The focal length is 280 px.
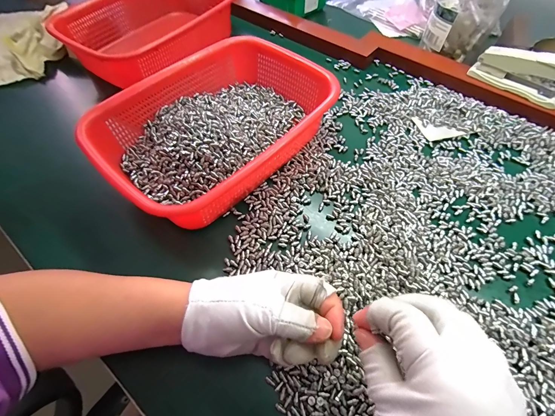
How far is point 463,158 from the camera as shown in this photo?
0.370 metres

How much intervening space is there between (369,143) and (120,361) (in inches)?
14.91

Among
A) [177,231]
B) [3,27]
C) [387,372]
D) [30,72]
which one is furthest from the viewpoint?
[3,27]

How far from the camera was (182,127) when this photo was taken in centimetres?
33.5

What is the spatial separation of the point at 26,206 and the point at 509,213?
1.115m

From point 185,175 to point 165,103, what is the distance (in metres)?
0.131

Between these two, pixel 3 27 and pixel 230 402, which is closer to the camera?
pixel 230 402

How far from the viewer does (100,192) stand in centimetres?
90.2

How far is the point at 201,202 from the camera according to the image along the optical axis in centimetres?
25.7

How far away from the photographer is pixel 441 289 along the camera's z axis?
277 millimetres

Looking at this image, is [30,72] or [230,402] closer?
[230,402]

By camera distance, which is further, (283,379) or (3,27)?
(3,27)

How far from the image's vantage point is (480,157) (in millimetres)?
369

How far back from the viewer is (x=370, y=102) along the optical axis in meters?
0.430

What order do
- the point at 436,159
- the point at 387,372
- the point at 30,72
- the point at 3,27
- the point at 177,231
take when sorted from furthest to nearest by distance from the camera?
the point at 3,27
the point at 30,72
the point at 436,159
the point at 177,231
the point at 387,372

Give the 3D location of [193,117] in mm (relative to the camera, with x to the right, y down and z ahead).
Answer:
(-107, -115, 348)

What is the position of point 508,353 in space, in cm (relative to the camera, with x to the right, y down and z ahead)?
(20.7, 13.0, 24.7)

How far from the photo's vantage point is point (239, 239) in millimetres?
310

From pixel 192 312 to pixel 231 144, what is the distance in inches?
8.04

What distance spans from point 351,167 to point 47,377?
1.546ft

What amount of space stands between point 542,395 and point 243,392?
0.262m

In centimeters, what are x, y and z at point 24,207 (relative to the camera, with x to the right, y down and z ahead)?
(-73.7, -0.3, 80.3)

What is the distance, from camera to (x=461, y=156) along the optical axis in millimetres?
372
